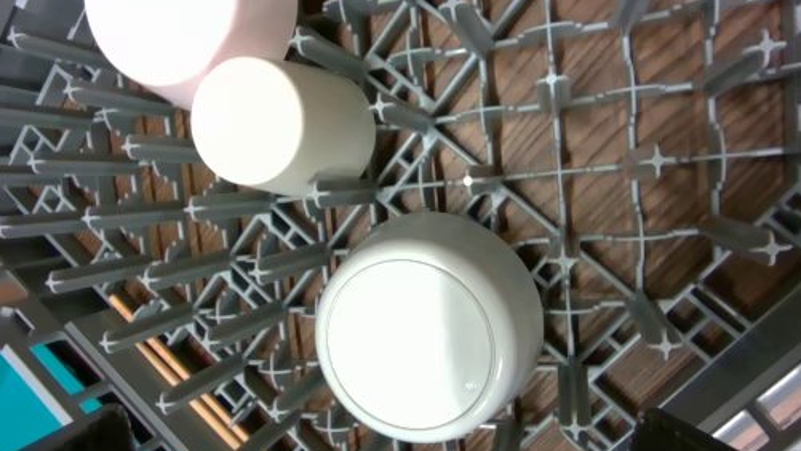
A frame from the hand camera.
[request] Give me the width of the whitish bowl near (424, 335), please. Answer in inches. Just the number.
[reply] 4.5
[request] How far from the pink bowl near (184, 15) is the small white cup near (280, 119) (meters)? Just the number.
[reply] 0.087
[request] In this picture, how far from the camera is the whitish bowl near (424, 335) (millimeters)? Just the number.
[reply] 236
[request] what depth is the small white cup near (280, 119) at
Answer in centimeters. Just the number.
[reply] 22.7
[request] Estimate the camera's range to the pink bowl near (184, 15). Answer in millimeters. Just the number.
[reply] 258
